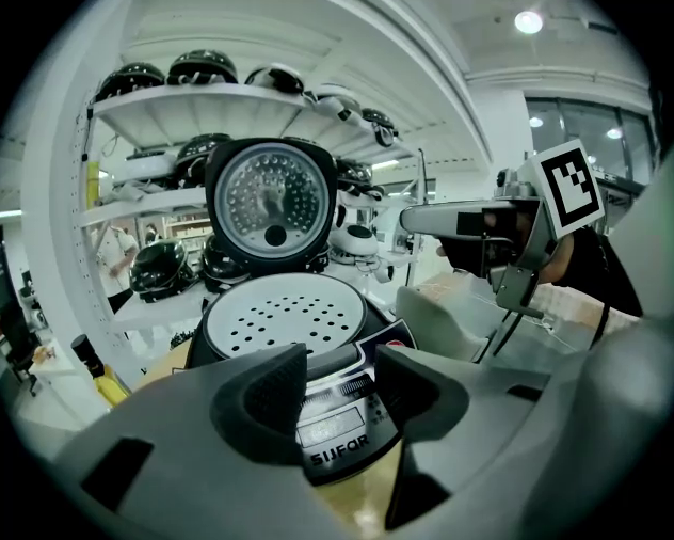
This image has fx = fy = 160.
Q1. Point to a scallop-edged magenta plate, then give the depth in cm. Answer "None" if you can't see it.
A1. None

Q2. From where this photo was taken, how far away is the white perforated inner plate located at 285,317, in cm? Answer "None" if you can't see it.
A2. around 27.0 cm

